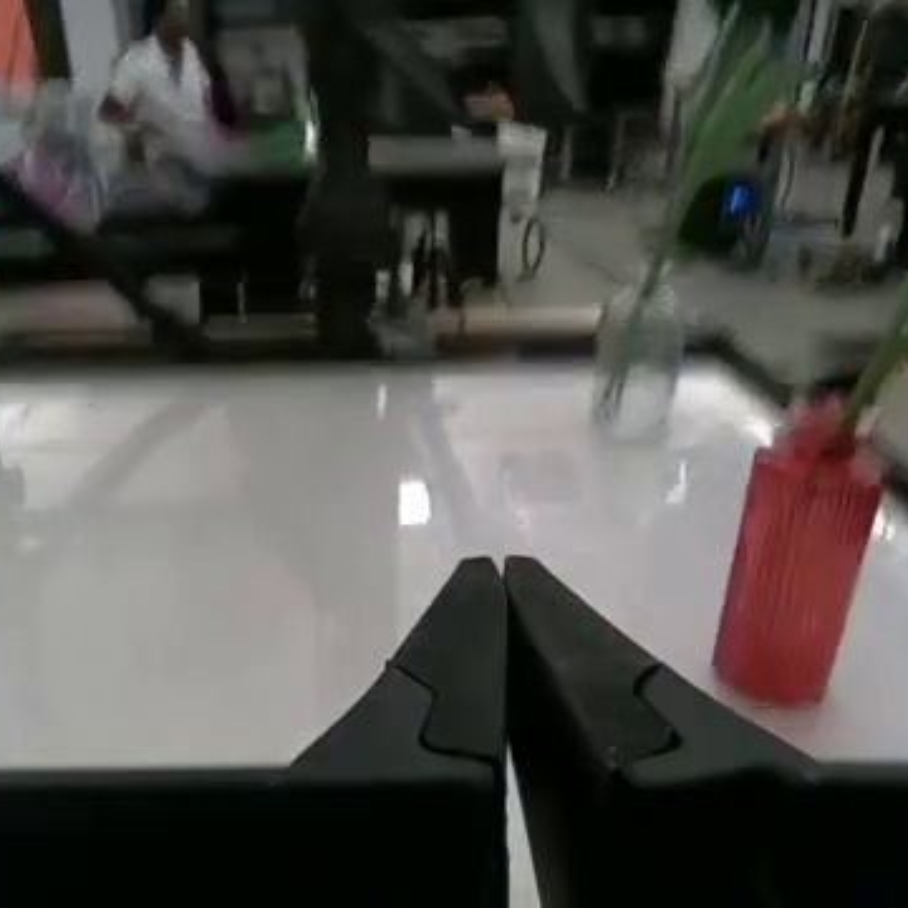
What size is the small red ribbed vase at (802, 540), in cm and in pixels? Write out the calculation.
Physical size ≈ 13.8 cm
Edges: (762, 702), (837, 403)
Size in the image = sqrt((837 - 762)^2 + (702 - 403)^2) = 308 px
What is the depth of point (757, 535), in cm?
34.9
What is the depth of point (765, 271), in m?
4.778
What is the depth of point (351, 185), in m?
0.701
